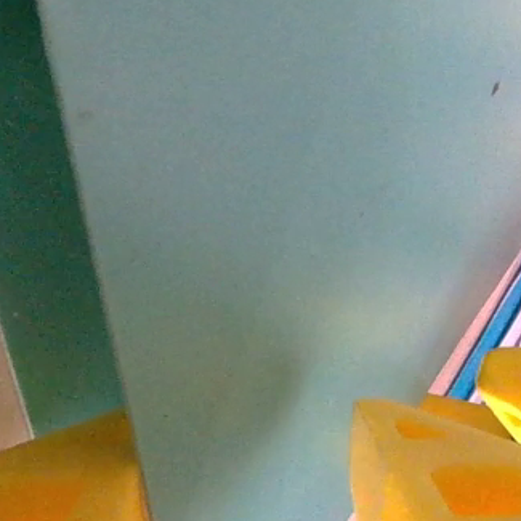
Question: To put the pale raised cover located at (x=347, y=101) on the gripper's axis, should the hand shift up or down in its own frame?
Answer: up

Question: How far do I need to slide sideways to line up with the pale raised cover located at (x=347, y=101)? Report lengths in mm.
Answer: right: 13 mm

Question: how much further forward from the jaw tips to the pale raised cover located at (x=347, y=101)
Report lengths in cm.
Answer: 2.7 cm

